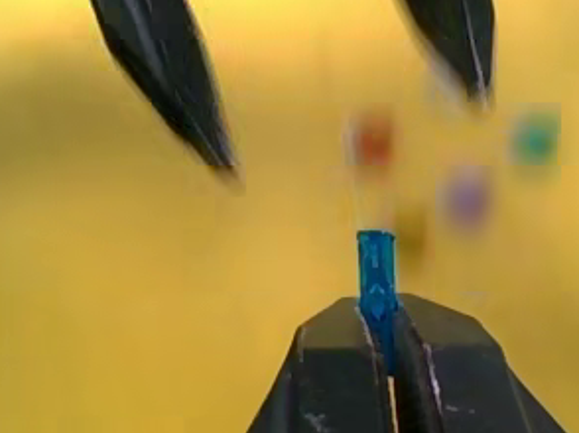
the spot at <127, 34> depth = 15.2 centimeters
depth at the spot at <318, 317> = 8.9 centimeters
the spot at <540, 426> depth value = 6.7 centimeters
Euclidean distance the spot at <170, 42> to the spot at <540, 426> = 11.2 centimeters
